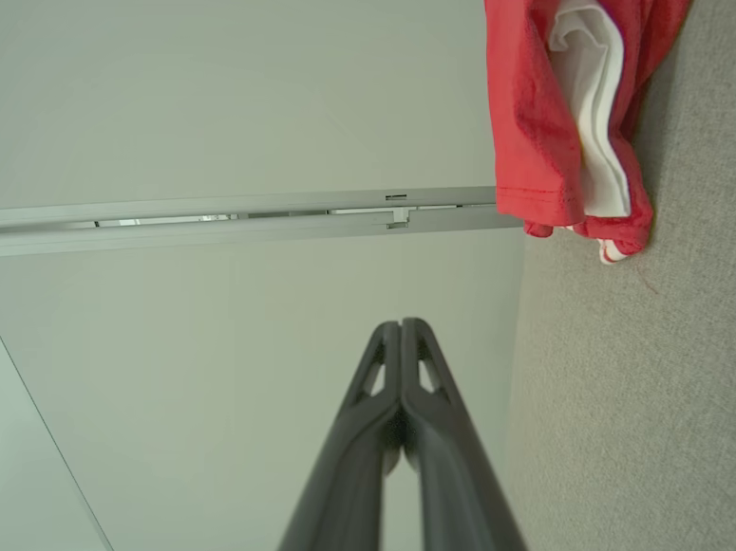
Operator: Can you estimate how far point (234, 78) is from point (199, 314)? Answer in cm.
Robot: 34.6
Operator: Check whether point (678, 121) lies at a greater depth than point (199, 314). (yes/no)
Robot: No.
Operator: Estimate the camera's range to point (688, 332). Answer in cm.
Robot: 17.4
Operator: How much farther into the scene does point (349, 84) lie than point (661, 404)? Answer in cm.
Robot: 39.5
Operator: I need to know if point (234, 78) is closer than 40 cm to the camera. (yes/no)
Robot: No.
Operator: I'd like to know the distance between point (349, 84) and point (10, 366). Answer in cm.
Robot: 70.1
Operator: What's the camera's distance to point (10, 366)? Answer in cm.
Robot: 76.5
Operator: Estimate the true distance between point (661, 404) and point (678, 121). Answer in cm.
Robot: 11.6
